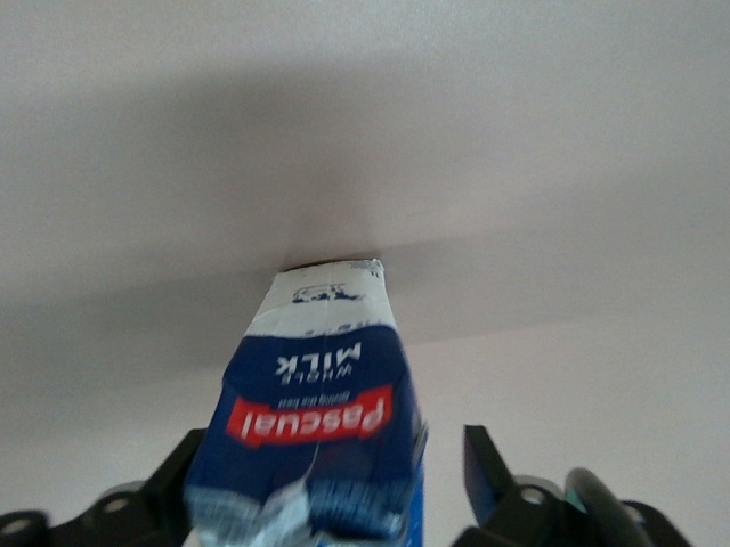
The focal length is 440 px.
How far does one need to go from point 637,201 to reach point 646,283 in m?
0.068

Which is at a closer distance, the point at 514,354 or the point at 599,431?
the point at 514,354

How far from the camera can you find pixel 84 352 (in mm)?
323

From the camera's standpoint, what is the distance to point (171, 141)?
257 mm

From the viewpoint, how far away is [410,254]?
299mm

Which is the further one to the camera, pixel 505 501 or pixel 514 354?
pixel 514 354

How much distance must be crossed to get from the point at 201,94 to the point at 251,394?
0.181 m

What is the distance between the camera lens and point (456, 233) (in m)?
0.293

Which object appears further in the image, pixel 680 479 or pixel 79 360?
pixel 680 479

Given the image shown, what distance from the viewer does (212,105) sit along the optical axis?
24.9 cm

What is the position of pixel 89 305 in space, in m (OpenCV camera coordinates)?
(-0.194, 0.021, 0.305)

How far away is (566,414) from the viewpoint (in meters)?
0.376

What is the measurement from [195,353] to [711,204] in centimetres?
37.5

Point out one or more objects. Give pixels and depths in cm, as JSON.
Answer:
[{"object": "carton", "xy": [321, 423], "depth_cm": 13.2}]

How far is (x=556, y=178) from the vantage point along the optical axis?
0.279 metres

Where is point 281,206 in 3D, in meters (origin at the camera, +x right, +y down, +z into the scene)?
(-0.055, -0.043, 0.279)

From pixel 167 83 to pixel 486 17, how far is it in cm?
17.8

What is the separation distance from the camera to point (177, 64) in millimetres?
239
